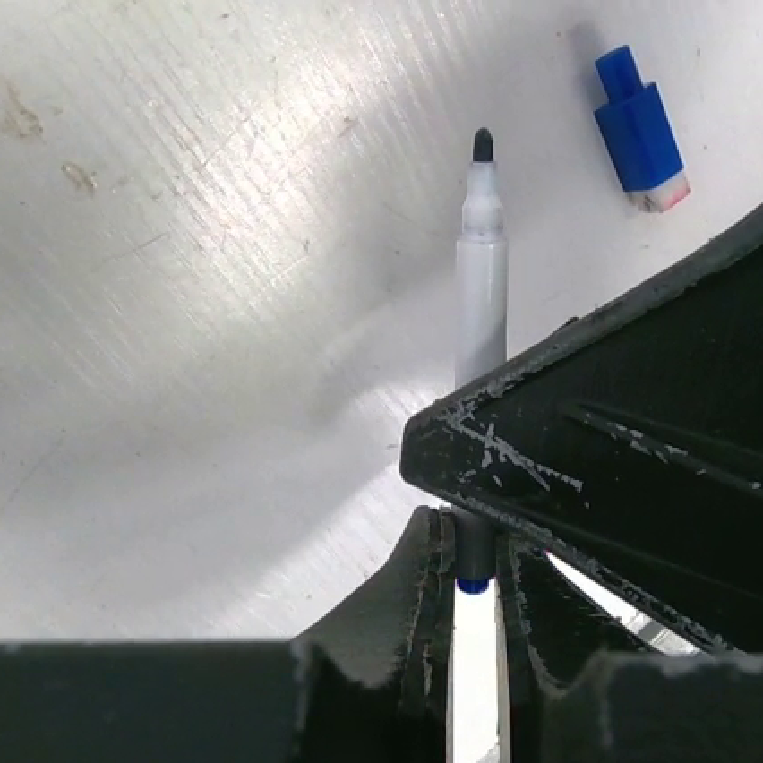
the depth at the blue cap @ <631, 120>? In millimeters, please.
roughly 172 mm
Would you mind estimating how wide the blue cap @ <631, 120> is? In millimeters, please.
roughly 16 mm
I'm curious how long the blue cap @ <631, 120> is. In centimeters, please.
roughly 3.4 cm
